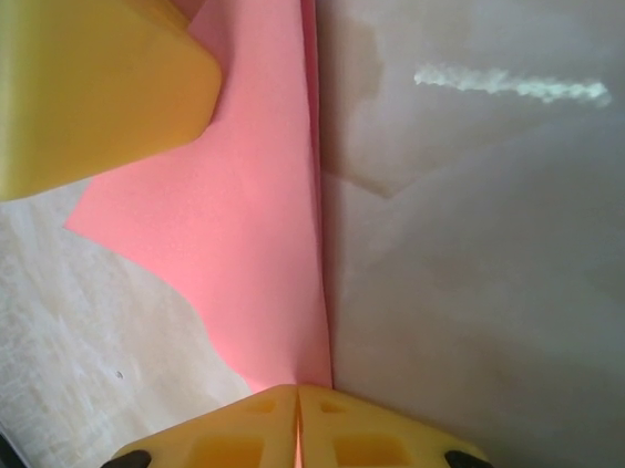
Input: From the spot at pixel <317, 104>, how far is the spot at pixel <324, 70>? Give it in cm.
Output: 0.5
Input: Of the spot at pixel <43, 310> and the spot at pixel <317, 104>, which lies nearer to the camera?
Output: spot at pixel <317, 104>
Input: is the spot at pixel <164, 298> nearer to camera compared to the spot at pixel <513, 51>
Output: No
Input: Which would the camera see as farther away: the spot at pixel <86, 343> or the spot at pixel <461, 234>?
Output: spot at pixel <86, 343>
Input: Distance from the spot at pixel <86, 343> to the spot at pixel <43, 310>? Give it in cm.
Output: 4.1
